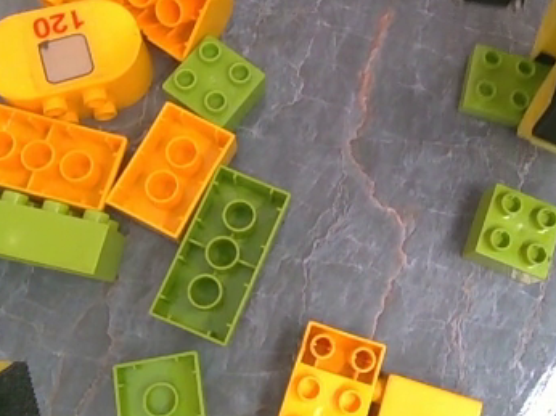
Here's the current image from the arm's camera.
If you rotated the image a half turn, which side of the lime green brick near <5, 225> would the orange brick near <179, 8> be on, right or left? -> Left.
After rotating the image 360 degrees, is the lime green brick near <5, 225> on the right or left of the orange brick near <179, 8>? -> Left.
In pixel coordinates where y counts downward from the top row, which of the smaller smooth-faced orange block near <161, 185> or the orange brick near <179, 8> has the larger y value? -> The smaller smooth-faced orange block.
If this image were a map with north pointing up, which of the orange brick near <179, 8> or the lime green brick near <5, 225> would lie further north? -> The orange brick.
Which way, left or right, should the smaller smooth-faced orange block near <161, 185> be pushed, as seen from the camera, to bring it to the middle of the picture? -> Right.
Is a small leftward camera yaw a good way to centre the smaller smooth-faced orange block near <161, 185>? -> Yes.
